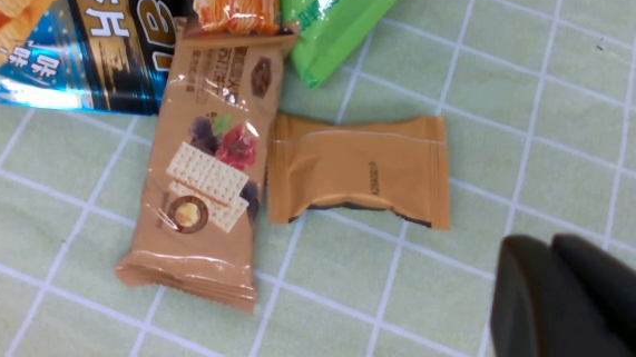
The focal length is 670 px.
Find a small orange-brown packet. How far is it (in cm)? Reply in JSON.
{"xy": [359, 171], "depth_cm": 30.3}
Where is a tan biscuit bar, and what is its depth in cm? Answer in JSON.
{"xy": [212, 174], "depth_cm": 29.9}
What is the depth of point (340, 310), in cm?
29.9
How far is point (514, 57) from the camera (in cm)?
36.8
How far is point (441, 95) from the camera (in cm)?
35.2
